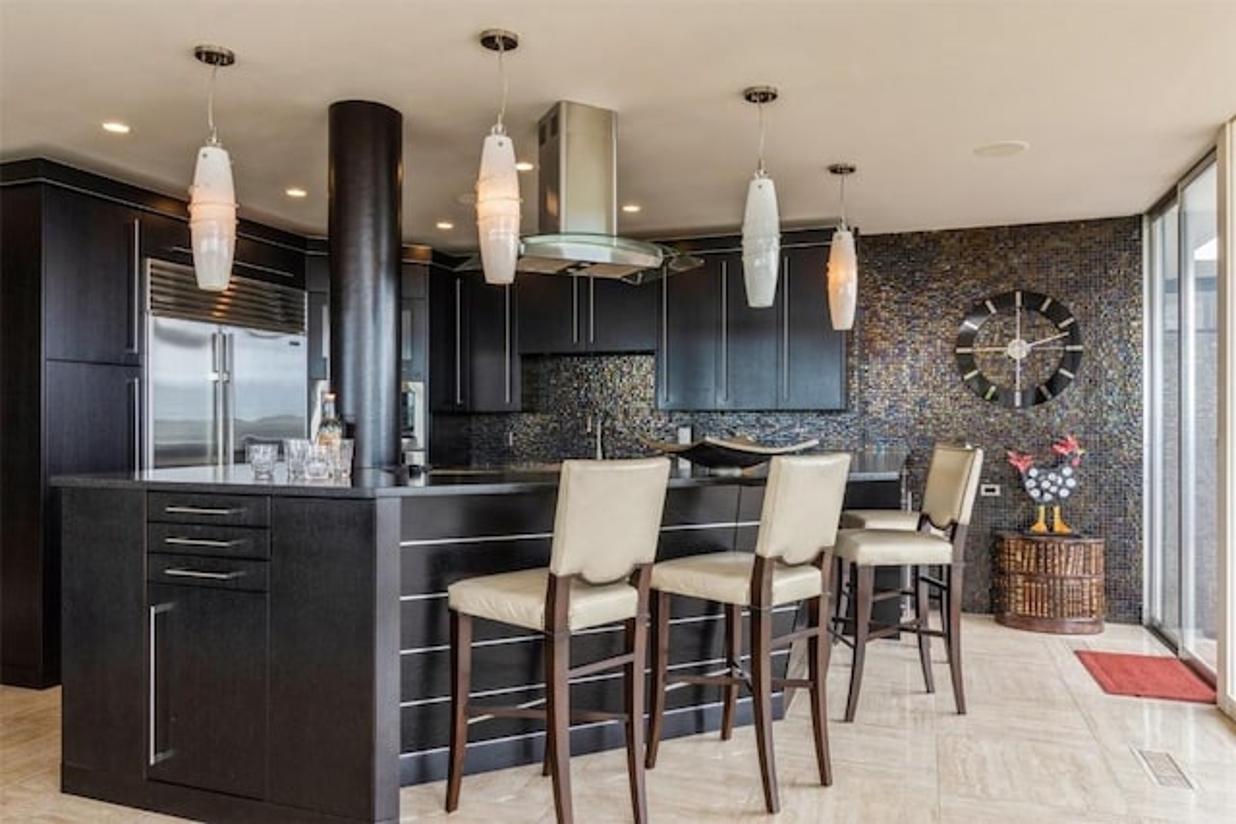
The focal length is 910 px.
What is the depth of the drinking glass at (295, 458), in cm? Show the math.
Edges: (296, 438), (299, 482)
Physical size ≈ 14.3 cm
Size in pixels = √((299 − 296)² + (482 − 438)²) = 44 px
Distance = focal length × physical size / size in pixels = 910 × 14.3 / 44 = 295.8 cm
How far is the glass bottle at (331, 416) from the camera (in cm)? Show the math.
Edges: (335, 394), (327, 446)
Physical size ≈ 17.9 cm
Size in pixels = √((335 − 327)² + (446 − 394)²) = 53 px
Distance = focal length × physical size / size in pixels = 910 × 17.9 / 53 = 307.3 cm
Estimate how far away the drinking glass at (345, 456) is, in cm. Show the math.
Edges: (346, 438), (343, 480)
Physical size ≈ 14.1 cm
Size in pixels = √((346 − 343)² + (480 − 438)²) = 42 px
Distance = focal length × physical size / size in pixels = 910 × 14.1 / 42 = 305.5 cm
